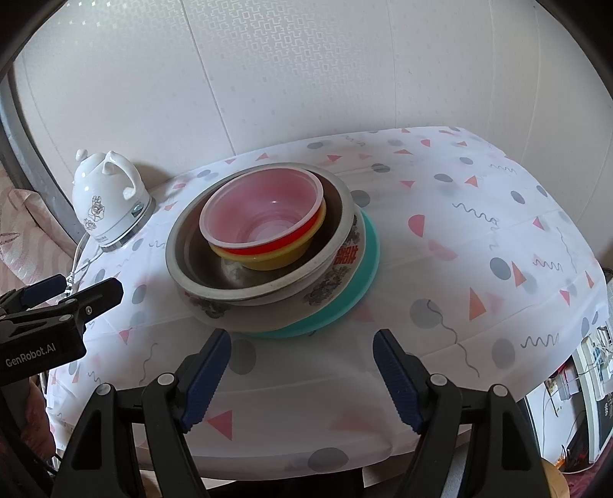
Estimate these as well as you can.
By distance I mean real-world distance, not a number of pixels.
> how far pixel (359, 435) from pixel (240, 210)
23.0 centimeters.
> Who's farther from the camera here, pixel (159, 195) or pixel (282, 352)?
Pixel (159, 195).
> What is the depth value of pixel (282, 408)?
16.4 centimeters.
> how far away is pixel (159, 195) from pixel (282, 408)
46.1 centimeters.
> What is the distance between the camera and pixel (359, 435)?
14.1 centimeters.
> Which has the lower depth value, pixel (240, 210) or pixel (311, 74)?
Pixel (240, 210).
